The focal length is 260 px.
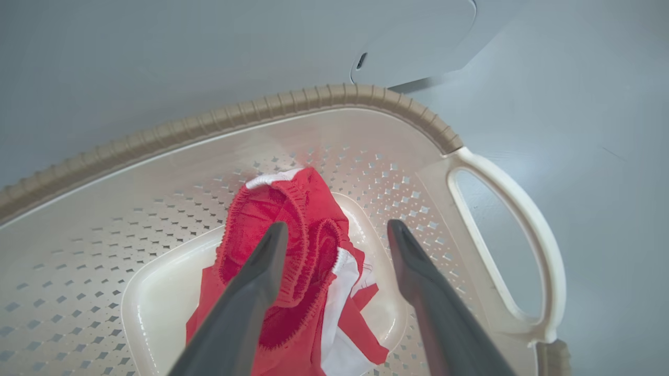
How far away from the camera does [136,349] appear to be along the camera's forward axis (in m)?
0.188

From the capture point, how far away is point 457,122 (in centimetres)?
35.7

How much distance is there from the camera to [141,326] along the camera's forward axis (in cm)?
19.5

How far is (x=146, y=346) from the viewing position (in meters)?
0.193

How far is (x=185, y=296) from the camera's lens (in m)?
0.209
